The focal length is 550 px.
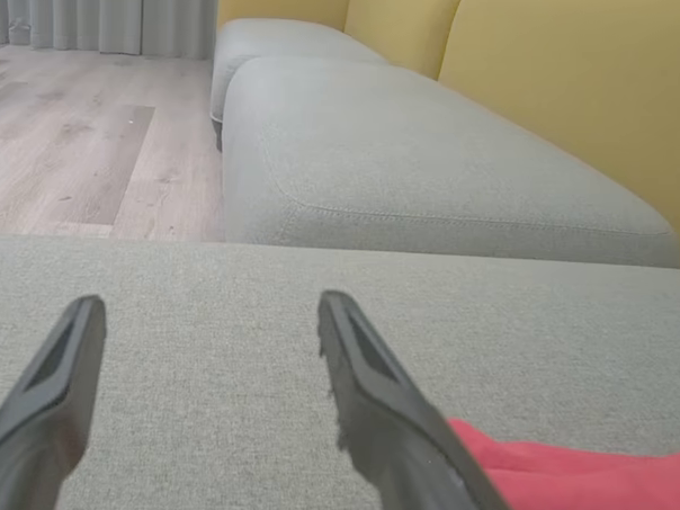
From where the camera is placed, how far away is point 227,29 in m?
2.350

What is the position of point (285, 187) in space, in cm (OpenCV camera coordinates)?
(-7.2, -9.0, 73.3)

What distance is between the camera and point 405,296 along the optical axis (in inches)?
16.63

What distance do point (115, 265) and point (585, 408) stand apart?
319 millimetres

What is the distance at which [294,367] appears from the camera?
1.049 feet

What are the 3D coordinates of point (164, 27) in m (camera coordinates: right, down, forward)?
(-1.138, -1.515, 3.493)

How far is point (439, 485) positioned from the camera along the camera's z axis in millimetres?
70

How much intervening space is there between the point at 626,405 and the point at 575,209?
483 mm

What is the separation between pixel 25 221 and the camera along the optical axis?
1.184 m

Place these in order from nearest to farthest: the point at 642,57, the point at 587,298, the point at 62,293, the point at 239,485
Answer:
the point at 239,485, the point at 62,293, the point at 587,298, the point at 642,57

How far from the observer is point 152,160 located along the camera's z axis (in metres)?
1.702

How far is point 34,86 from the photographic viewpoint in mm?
2364

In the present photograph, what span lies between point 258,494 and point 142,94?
8.550 ft

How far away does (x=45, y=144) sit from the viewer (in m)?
1.679

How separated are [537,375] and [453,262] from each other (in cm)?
16.7

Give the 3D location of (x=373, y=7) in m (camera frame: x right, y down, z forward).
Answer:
(0.131, -1.030, 2.377)

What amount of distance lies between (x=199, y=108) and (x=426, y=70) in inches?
41.29

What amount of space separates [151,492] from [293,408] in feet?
0.287

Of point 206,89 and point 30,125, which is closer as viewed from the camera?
point 30,125

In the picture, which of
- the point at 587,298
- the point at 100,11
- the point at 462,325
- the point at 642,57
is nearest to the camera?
the point at 462,325

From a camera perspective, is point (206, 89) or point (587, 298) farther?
point (206, 89)

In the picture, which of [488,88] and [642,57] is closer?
[642,57]

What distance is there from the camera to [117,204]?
1359 mm
